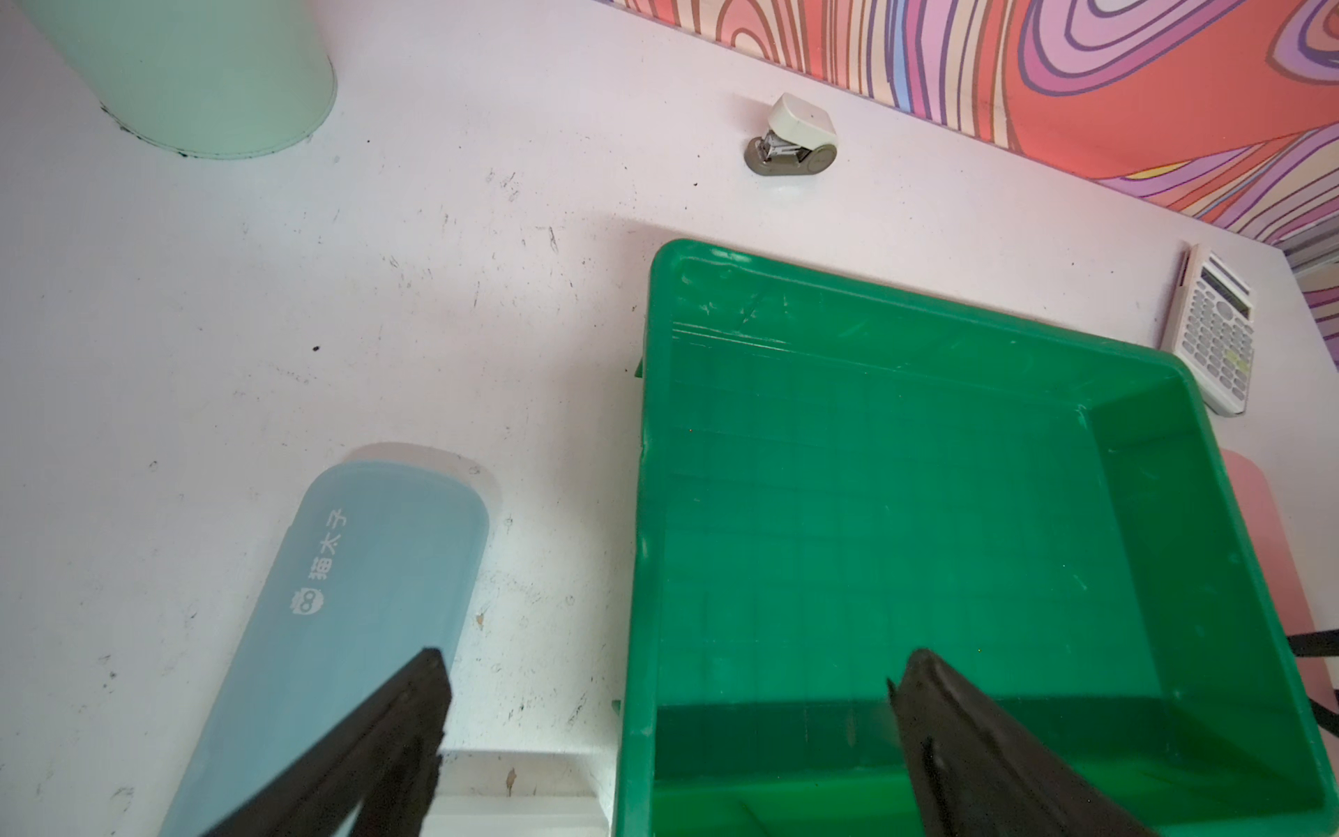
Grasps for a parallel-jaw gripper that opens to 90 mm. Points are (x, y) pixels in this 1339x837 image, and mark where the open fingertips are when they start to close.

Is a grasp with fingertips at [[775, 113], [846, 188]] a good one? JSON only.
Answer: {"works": true}

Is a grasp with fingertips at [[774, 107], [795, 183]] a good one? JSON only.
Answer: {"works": true}

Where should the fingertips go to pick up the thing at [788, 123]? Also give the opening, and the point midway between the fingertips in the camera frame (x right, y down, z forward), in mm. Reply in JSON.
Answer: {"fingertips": [[741, 133], [847, 163]], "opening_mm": 87, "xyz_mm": [92, -181, 344]}

